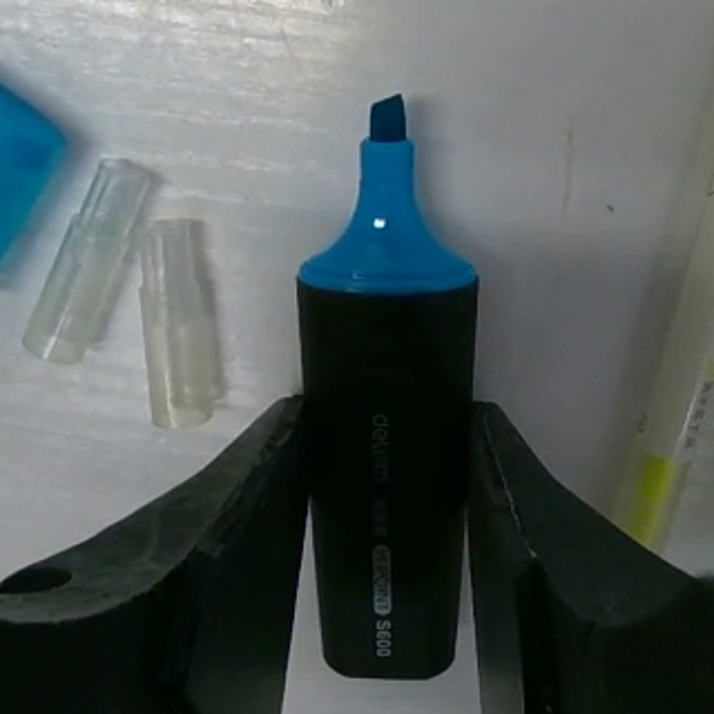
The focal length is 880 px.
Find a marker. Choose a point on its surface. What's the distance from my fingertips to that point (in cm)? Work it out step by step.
Where the fingertips would meet: at (386, 425), depth ≈ 14.9 cm
Marker: at (384, 297), depth ≈ 12.6 cm
Ahead = object depth − fingertip depth = 12.6 − 14.9 = -2.3 cm
Right of the fingertips ≈ 0.1 cm
Down from the fingertips ≈ -2.1 cm
Distance = √(ahead² + right² + down²) = √((-2.3)² + 0.1² + (-2.1)²) = 3.1 cm
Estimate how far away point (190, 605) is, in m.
0.067
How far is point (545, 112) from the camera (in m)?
0.134
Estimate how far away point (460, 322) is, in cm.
13.1
